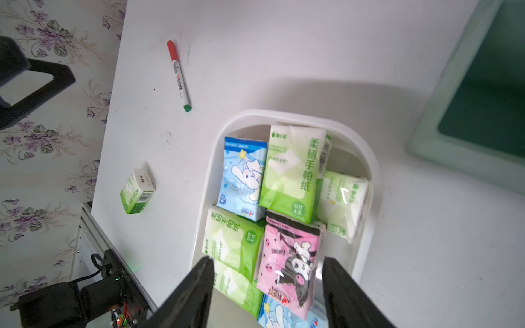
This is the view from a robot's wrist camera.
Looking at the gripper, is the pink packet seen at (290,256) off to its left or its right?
Right.
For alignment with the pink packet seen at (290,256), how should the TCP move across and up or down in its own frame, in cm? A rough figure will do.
Right: 2 cm and down: 5 cm.
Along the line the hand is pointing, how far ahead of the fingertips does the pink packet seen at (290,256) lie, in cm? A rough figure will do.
Approx. 4 cm.
